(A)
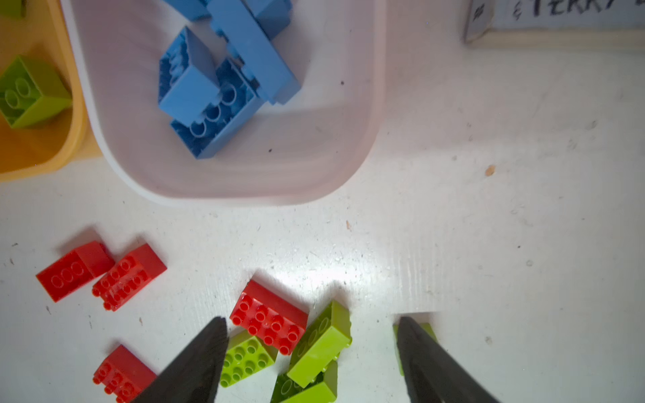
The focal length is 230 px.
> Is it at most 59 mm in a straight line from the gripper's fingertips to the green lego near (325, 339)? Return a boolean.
false
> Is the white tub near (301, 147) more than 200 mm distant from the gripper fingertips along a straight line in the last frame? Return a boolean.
false
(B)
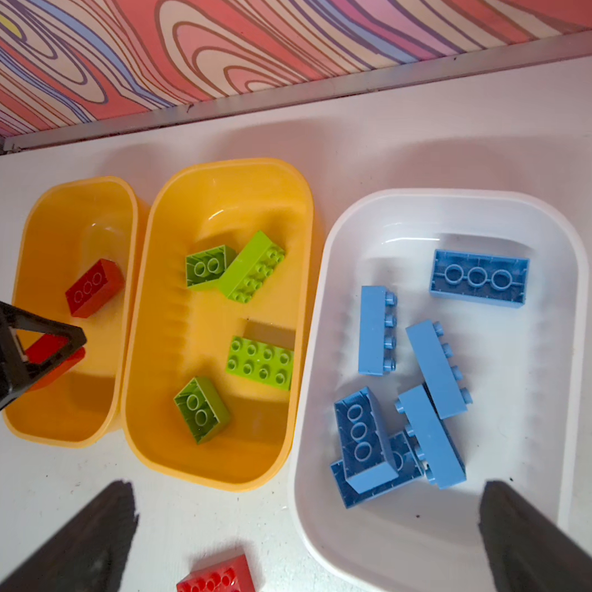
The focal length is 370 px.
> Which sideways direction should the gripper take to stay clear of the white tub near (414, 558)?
left
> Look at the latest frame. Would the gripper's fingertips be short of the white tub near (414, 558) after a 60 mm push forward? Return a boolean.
true
